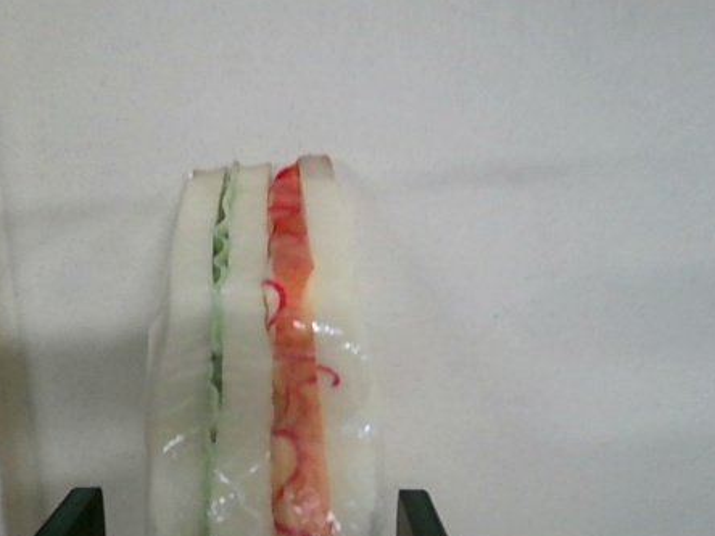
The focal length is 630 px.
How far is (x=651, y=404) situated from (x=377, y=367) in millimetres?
101

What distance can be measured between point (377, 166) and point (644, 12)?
10.5cm

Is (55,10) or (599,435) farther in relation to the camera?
(599,435)

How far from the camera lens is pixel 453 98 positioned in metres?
0.219

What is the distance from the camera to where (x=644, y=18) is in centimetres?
22.7

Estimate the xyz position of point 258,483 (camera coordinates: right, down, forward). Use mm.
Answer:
(-21, 47, 131)

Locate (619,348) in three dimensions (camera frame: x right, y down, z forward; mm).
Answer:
(93, 29, 229)

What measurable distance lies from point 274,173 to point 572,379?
5.02 inches

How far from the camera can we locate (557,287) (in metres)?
0.226

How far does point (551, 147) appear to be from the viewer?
224 millimetres

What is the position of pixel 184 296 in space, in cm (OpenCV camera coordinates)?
(-4.1, 0.7, 14.4)

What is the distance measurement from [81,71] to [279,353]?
0.127m

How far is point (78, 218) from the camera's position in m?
0.203

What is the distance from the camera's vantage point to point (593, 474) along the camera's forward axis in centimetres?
22.9

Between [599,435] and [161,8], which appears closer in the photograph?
[161,8]

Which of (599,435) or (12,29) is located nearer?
(12,29)

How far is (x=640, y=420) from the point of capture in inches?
9.11

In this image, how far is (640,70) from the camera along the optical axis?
0.227 meters

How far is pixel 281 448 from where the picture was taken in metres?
0.134

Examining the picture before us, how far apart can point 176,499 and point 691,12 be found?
22.7cm

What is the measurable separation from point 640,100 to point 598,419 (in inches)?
4.42
